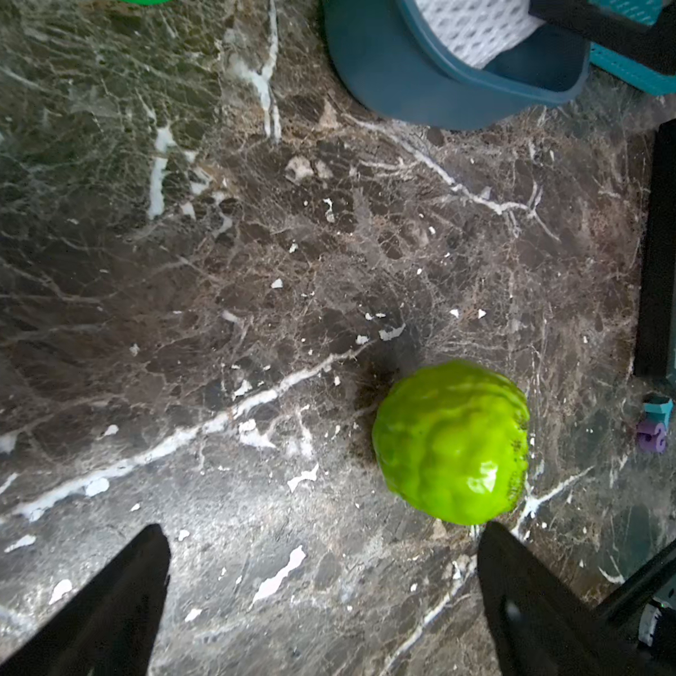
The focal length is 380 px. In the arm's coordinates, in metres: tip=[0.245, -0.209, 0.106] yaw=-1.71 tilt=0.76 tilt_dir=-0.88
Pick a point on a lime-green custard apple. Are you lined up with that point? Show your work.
Lime-green custard apple: at (451, 423)
Where the gripper would land if lowered vertically: (211, 458)
Error right in the picture ≈ 0.084 m
Error up in the picture ≈ 0.016 m
Picture right, in the arm's axes = (cos(yaw), sin(yaw)) = (cos(-1.71), sin(-1.71)) = (-0.139, -0.990)
Picture up, in the arm's axes = (-sin(yaw), cos(yaw)) = (0.990, -0.139)
Move = error right × picture right + error up × picture up = 0.084 × (-0.139, -0.990) + 0.016 × (0.990, -0.139) = (0.004, -0.085) m
New position = tip + move = (0.245, -0.209) + (0.004, -0.085) = (0.249, -0.294) m
Length of the move = √(0.004² + (-0.085)²) = 0.085 m
Lined up (within 0.02 m)? 0.085 ≥ 0.02, so no
